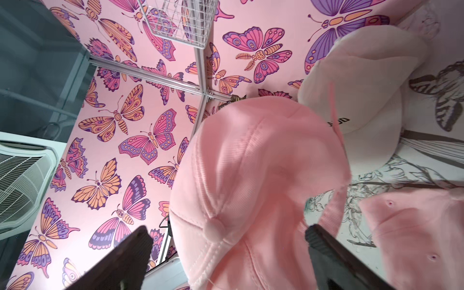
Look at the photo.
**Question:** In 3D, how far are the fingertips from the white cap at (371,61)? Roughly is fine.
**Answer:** roughly 11 in

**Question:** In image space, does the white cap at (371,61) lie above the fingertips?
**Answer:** yes

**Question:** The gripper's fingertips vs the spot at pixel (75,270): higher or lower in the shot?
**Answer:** higher

